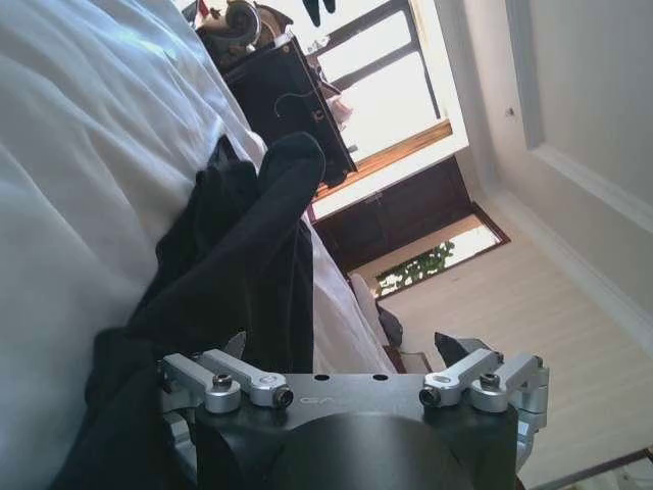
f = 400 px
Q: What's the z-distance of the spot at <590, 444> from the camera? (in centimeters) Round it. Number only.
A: 291
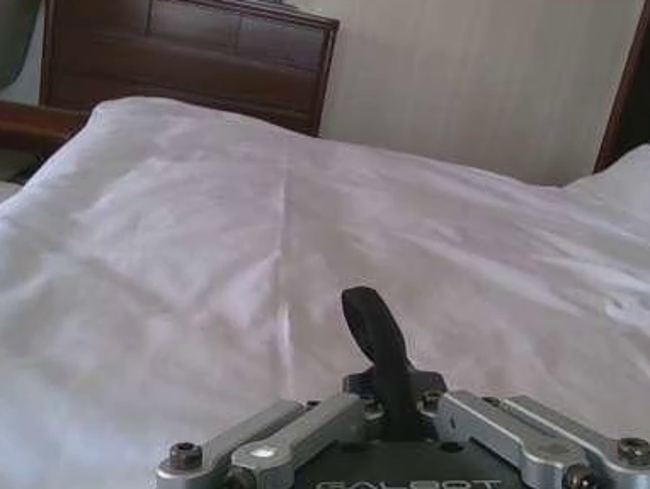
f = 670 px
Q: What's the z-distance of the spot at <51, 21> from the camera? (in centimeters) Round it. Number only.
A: 265
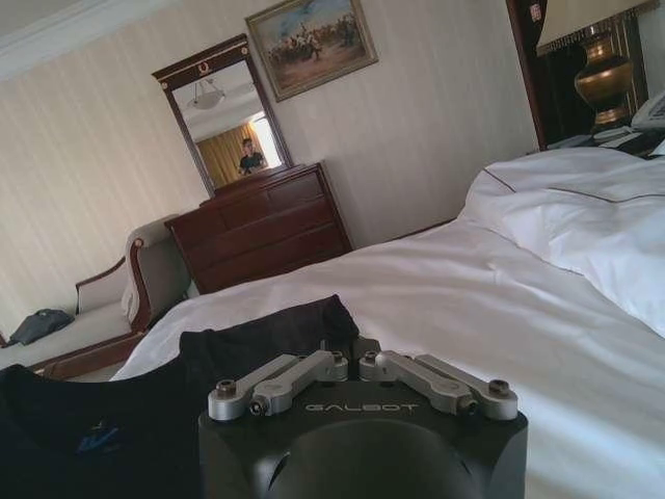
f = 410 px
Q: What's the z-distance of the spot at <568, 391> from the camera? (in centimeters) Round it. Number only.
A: 43
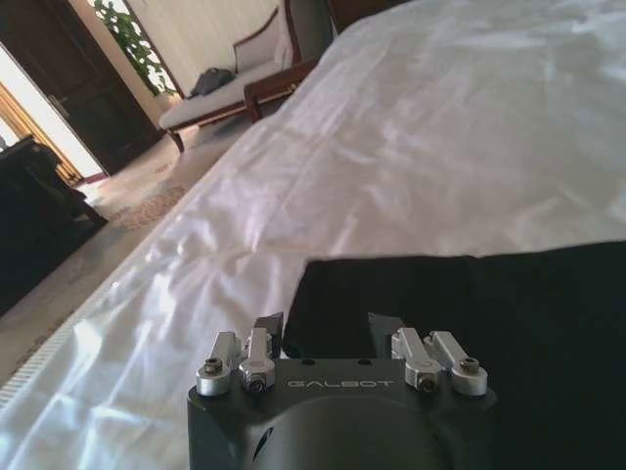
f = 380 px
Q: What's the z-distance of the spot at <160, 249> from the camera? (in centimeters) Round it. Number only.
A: 61
